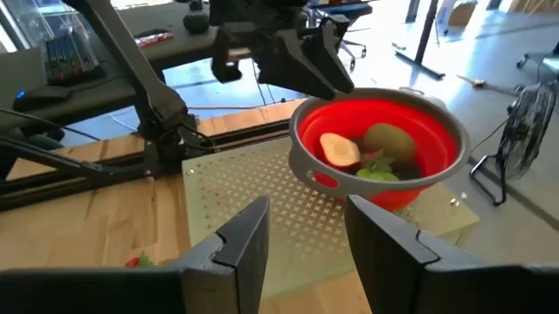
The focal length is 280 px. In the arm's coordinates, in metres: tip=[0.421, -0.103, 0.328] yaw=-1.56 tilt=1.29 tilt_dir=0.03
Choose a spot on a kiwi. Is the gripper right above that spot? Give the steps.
Kiwi: at (385, 138)
Going straight down, the gripper lands: below the image
Gap right in the image ≈ 0.109 m
Gap up in the image ≈ 0.230 m
Image right, in the arm's axes = (cos(yaw), sin(yaw)) = (cos(-1.56), sin(-1.56)) = (0.011, -1.000)
Image up, in the arm's axes = (-sin(yaw), cos(yaw)) = (1.000, 0.011)
Move = gap right × image right + gap up × image up = 0.109 × (0.011, -1.000) + 0.230 × (1.000, 0.011) = (0.231, -0.106) m
Target = tip + move = (0.421, -0.103) + (0.231, -0.106) = (0.652, -0.209) m
Distance to move = √(0.231² + (-0.106)²) = 0.254 m
Lined up (within 0.02 m)? 0.254 ≥ 0.02, so no
